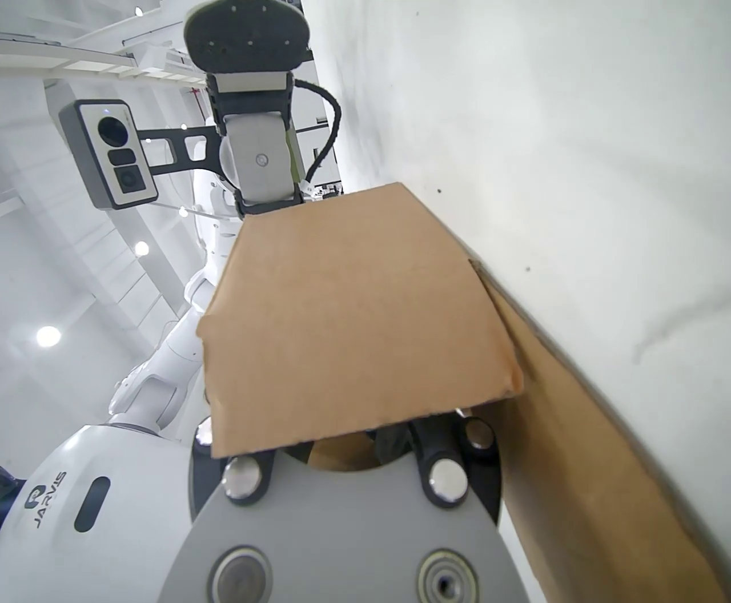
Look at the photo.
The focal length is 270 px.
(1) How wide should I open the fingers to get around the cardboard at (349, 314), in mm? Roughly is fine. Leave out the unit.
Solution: 68
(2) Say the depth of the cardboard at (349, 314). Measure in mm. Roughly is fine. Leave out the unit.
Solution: 65
